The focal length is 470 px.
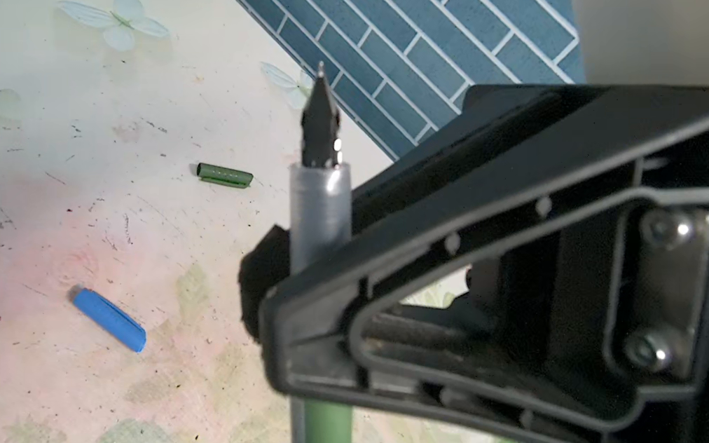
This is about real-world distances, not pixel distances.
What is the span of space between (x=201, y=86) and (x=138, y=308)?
10.76 inches

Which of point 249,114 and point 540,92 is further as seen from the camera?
point 249,114

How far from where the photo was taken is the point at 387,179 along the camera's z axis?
103mm

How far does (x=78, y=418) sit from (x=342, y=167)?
0.31 meters

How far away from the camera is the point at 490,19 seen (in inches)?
24.00

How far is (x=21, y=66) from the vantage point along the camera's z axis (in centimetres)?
40.6

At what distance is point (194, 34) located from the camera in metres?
0.57

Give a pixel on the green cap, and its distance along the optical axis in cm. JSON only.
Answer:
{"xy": [223, 174], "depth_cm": 46.7}

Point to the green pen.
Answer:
[320, 212]

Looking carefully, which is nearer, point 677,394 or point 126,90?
point 677,394

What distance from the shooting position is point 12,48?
41.1 cm

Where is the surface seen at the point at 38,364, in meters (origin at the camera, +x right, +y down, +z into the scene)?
(-0.208, 0.087, 0.299)

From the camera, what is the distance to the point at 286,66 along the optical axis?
2.146ft

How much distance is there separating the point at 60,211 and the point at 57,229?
1.6 centimetres

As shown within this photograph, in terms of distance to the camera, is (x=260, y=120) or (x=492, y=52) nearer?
(x=260, y=120)

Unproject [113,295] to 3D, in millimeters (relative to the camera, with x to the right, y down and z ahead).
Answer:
(-185, 52, 351)

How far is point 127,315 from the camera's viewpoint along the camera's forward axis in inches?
13.79

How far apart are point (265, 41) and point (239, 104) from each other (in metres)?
0.15

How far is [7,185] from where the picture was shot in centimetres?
34.5
